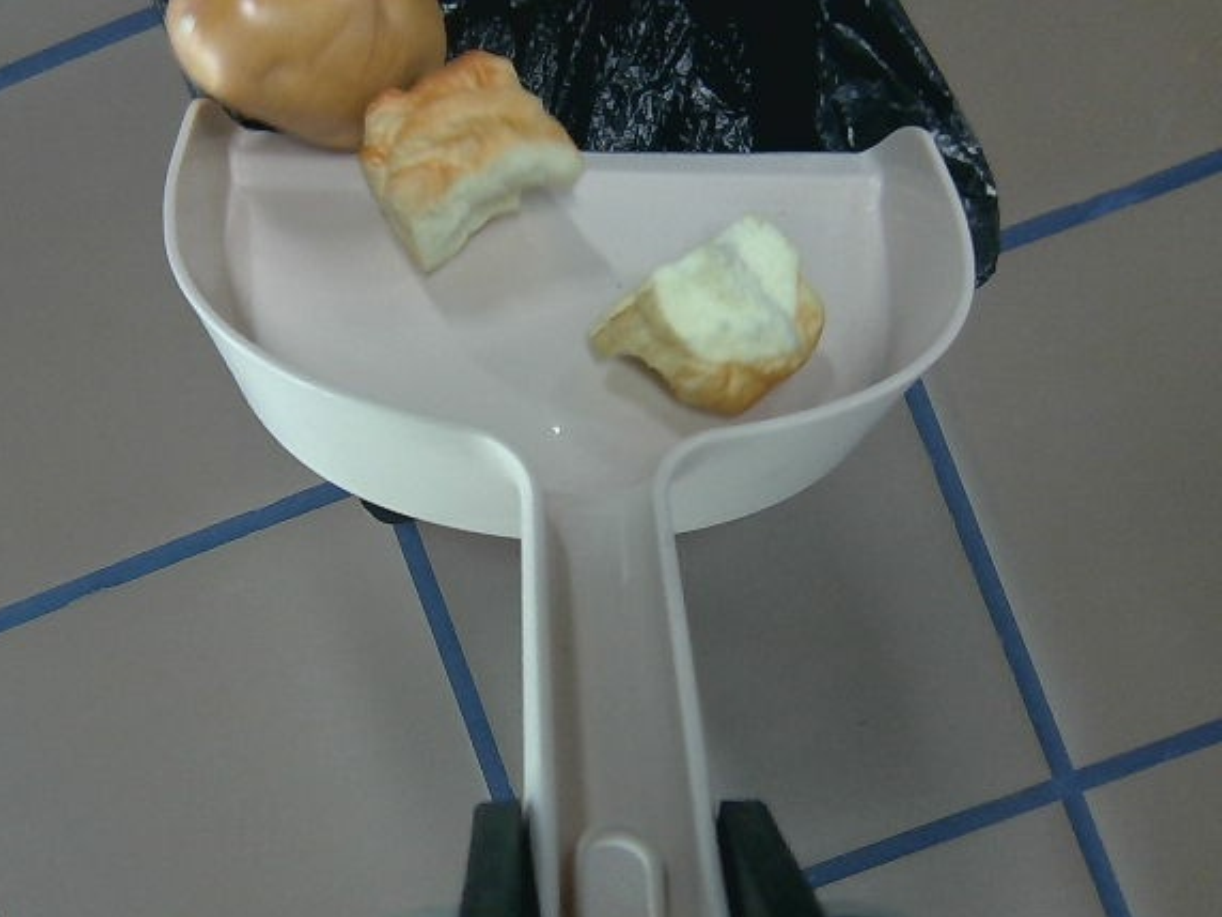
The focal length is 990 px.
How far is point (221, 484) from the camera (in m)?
0.453
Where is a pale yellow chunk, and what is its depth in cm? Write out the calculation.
Position in the image: (723, 319)
Opposite edges: (656, 375), (800, 264)
Span in pixels = sqrt((800 - 656)**2 + (375 - 264)**2) = 182 px
Physical span ~ 5.0 cm
Depth = focal length * physical span / span in pixels = 990 * 5.0 / 182 = 27.2 cm
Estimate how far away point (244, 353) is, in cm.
20.2
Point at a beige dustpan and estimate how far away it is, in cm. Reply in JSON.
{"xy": [498, 402], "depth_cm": 26.3}
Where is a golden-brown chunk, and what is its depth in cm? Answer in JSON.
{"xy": [464, 157], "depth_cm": 27.0}
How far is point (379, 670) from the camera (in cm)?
44.8
